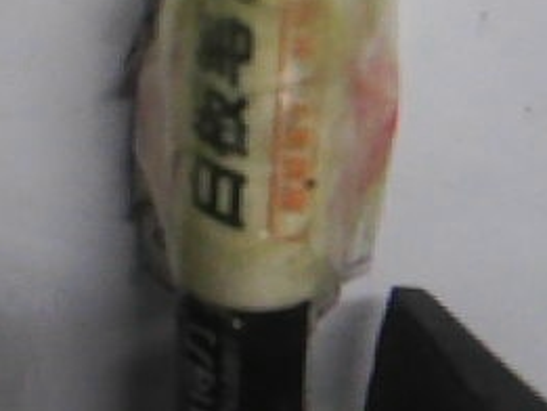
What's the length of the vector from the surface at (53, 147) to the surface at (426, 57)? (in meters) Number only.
0.044

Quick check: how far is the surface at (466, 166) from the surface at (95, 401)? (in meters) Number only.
0.052

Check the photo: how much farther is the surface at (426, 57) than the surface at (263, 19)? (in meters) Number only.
0.035

